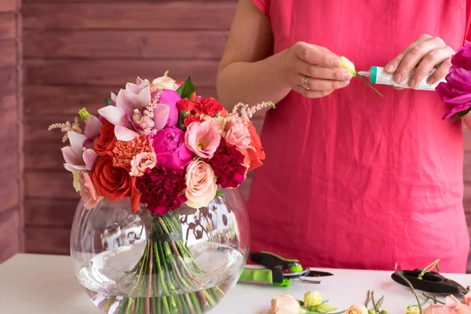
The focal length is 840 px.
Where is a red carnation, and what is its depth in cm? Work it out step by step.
Location: (162, 189)
Endpoints: (142, 202), (184, 172)
Span in pixels = sqrt((184 - 142)**2 + (202 - 172)**2) = 52 px
True span ~ 7.5 cm
Distance from the camera = focal length * true span / span in pixels = 840 * 7.5 / 52 = 121.2 cm
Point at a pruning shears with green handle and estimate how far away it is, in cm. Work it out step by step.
Location: (278, 271)
Endpoints: (245, 268), (332, 275)
Span in pixels = sqrt((332 - 245)**2 + (275 - 268)**2) = 87 px
True span ~ 15.0 cm
Distance from the camera = focal length * true span / span in pixels = 840 * 15.0 / 87 = 144.8 cm
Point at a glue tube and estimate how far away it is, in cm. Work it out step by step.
Location: (388, 81)
Endpoints: (358, 73), (445, 81)
Span in pixels = sqrt((445 - 358)**2 + (81 - 73)**2) = 87 px
True span ~ 15.6 cm
Distance from the camera = focal length * true span / span in pixels = 840 * 15.6 / 87 = 150.6 cm
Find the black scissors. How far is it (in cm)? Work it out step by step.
Location: (429, 282)
Endpoints: (391, 275), (465, 291)
Span in pixels = sqrt((465 - 391)**2 + (291 - 275)**2) = 76 px
True span ~ 12.8 cm
Distance from the camera = focal length * true span / span in pixels = 840 * 12.8 / 76 = 141.5 cm
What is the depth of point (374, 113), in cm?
163.6
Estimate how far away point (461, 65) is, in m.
1.128
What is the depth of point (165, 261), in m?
1.247
